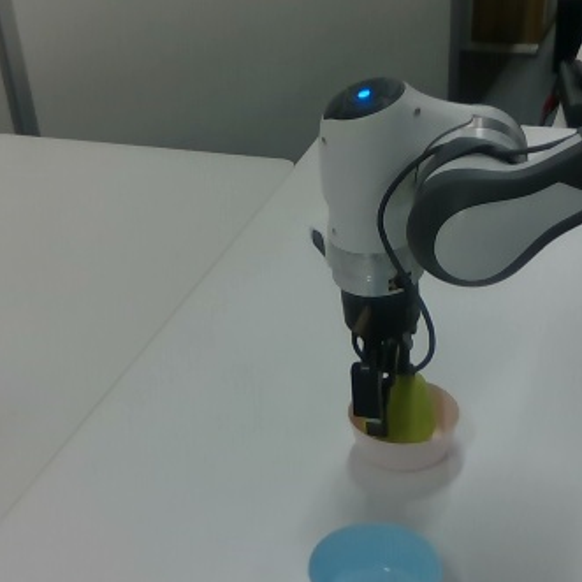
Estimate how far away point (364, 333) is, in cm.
100.5
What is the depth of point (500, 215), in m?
0.806
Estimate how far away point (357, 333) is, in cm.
101.1
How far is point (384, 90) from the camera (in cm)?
87.2
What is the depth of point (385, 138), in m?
0.869
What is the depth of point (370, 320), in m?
0.992
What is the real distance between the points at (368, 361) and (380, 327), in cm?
3.5
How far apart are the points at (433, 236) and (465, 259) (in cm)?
3.0
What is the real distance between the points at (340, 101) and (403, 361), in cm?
32.3
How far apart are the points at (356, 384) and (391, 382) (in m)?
0.045
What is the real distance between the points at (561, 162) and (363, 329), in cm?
27.2
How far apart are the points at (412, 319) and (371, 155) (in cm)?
18.4
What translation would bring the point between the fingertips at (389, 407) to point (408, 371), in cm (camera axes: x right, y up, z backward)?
2.2, 3.7, -1.8
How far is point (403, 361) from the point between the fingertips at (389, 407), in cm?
5.1
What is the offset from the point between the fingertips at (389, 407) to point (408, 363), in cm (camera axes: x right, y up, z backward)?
2.1, 4.6, -1.0
